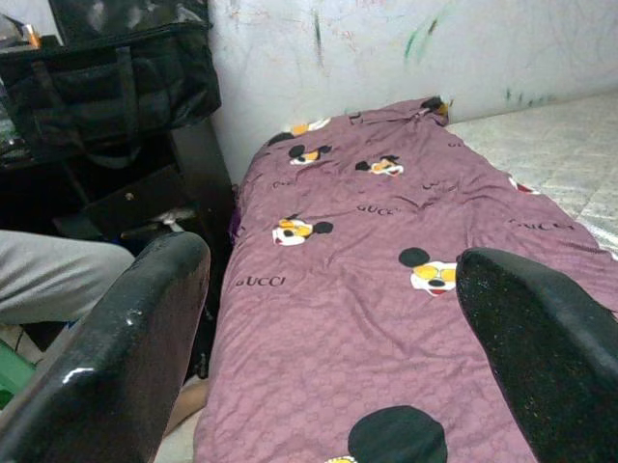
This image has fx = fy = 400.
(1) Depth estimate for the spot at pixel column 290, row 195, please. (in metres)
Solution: I'd estimate 1.006 metres.
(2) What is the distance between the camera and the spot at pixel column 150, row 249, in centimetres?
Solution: Approximately 8.6 centimetres.
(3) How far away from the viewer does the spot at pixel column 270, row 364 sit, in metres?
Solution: I'd say 0.563 metres.
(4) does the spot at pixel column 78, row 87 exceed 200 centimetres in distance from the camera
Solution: no
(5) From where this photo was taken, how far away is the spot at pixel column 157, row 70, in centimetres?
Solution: Its depth is about 90.3 centimetres.
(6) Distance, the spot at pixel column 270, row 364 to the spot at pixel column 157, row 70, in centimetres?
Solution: About 71.8 centimetres apart.
